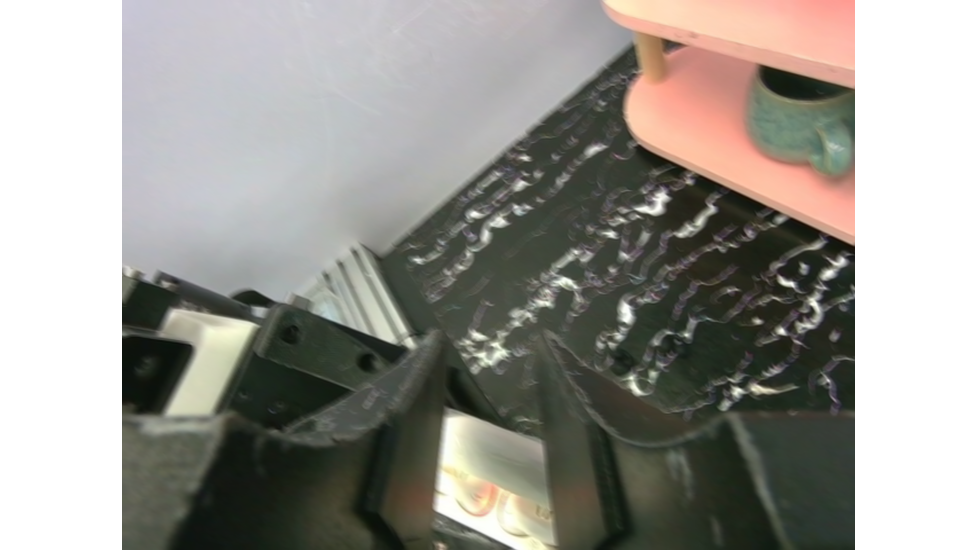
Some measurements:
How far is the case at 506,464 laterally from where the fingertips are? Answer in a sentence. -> For the fingers to line up with the case at 506,464, the hand should shift 0.6 cm to the right.
